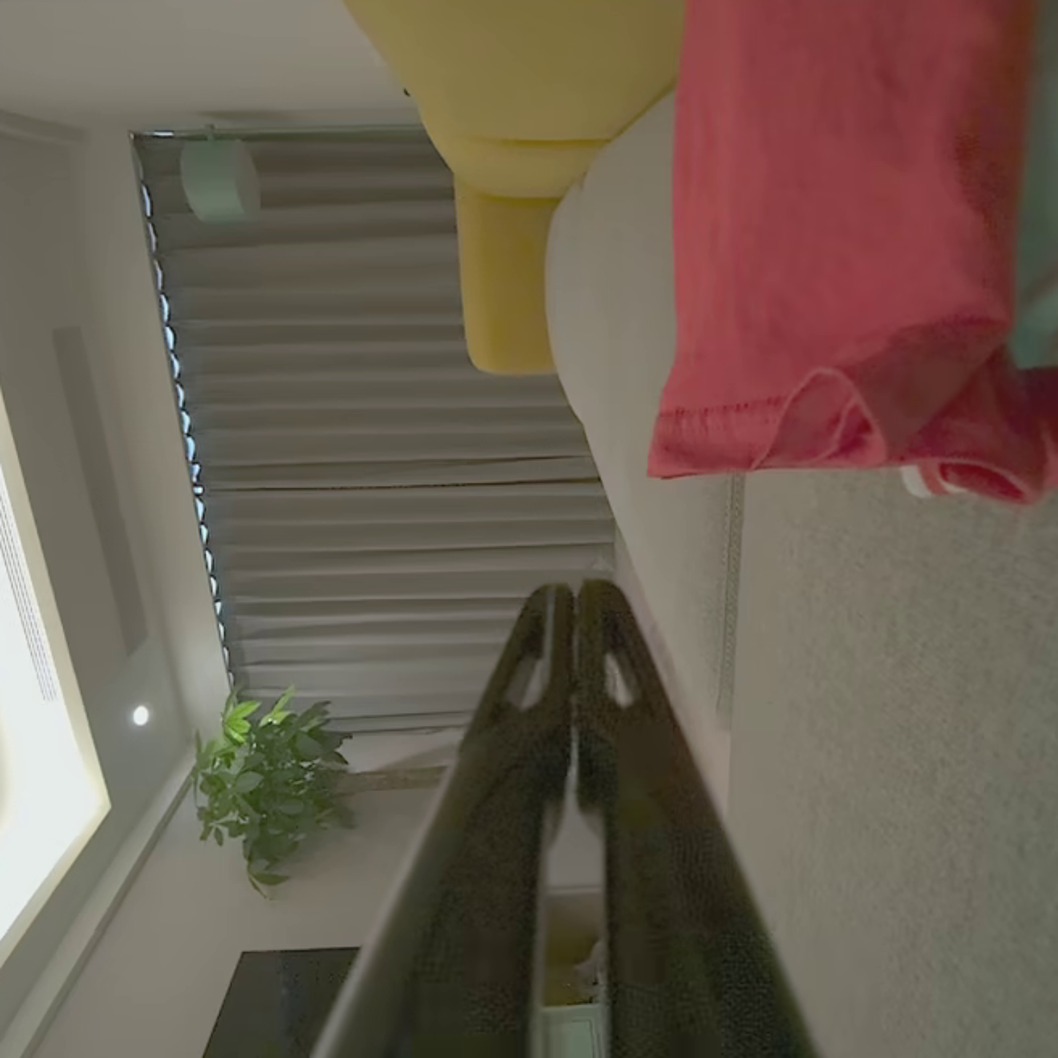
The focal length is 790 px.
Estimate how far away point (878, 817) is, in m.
0.237
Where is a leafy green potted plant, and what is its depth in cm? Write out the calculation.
Pixel: (269, 767)
Edges: (202, 836), (329, 728)
Size in the image = sqrt((329 - 202)^2 + (836 - 728)^2) = 167 px
Physical size ≈ 74.1 cm
Distance = focal length * physical size / size in the image = 790 * 74.1 / 167 = 350.5 cm
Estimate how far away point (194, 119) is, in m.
3.016
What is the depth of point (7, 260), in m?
2.881
